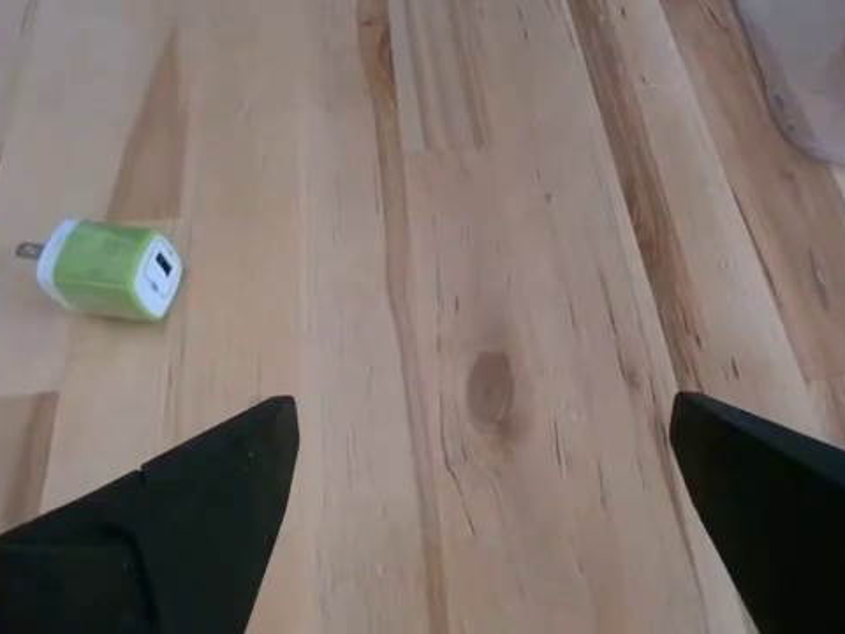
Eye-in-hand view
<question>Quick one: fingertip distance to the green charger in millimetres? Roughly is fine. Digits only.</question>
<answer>154</answer>
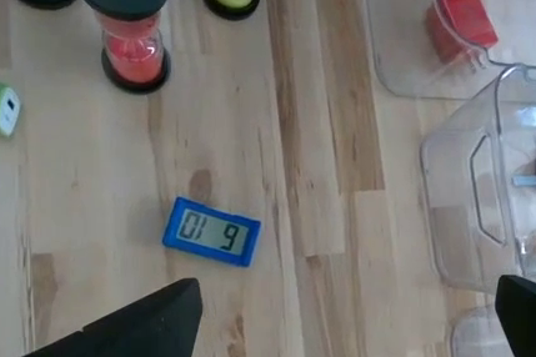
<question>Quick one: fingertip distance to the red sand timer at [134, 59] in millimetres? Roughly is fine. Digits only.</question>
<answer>243</answer>
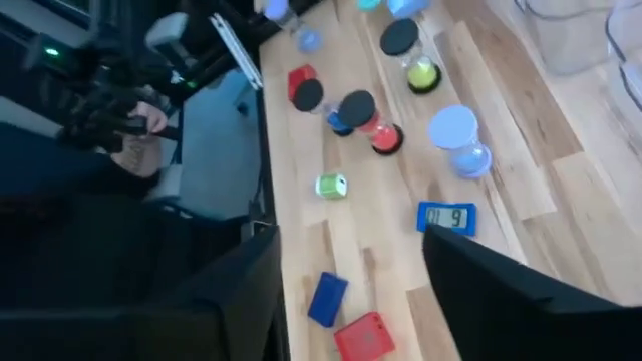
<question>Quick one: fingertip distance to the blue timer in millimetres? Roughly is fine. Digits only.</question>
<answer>287</answer>
